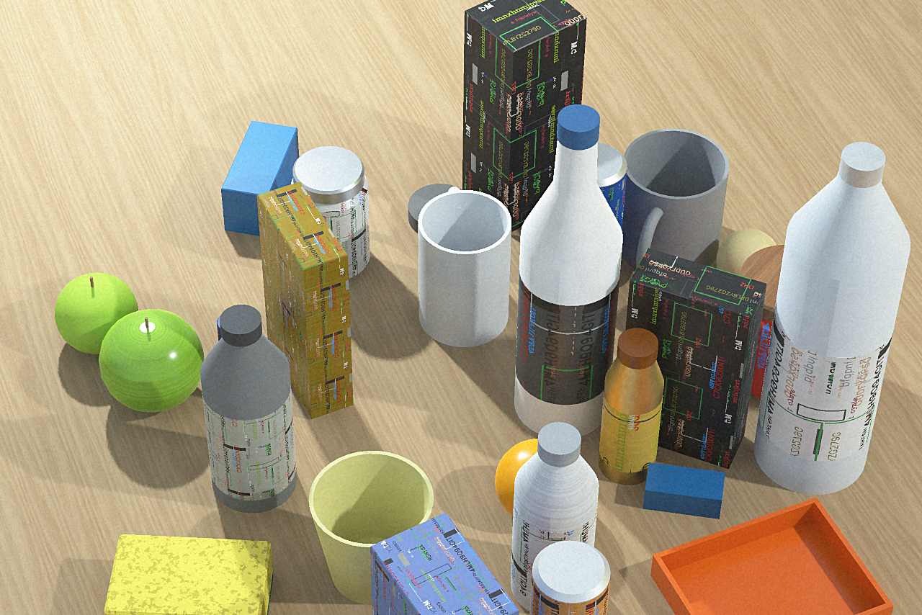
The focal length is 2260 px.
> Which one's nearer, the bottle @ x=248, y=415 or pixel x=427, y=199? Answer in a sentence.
It's the bottle @ x=248, y=415.
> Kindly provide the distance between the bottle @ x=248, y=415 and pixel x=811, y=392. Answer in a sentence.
They're about 0.41 metres apart.
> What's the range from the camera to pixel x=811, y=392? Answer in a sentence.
It's roughly 1.67 metres from the lens.
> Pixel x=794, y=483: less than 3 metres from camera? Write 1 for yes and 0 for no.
1
